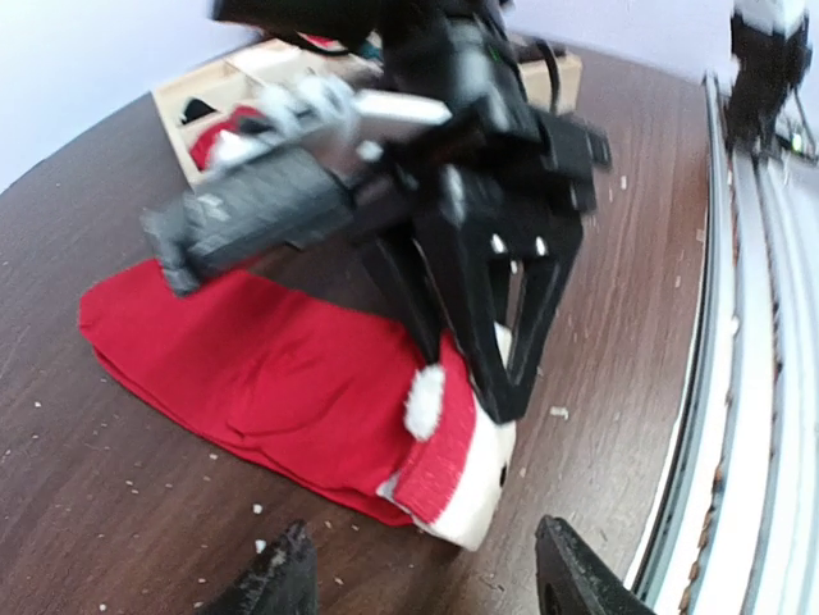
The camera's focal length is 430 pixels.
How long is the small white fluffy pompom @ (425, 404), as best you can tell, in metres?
0.025m

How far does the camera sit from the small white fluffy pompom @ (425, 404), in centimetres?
14.1cm

